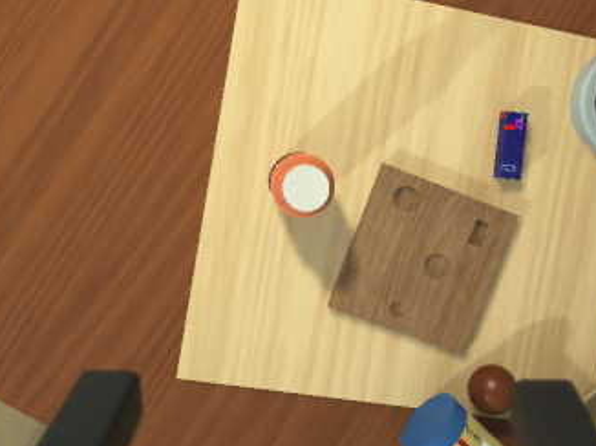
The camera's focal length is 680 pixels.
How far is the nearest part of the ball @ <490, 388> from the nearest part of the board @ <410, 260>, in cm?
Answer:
1.5 cm.
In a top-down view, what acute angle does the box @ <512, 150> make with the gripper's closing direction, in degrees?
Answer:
86°.
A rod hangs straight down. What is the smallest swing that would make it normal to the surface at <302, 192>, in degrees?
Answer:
0°.
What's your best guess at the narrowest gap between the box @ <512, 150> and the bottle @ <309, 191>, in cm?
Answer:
13.7 cm.
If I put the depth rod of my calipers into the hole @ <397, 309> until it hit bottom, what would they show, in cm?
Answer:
0.3 cm.
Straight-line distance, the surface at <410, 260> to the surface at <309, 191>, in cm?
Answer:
13.5 cm.
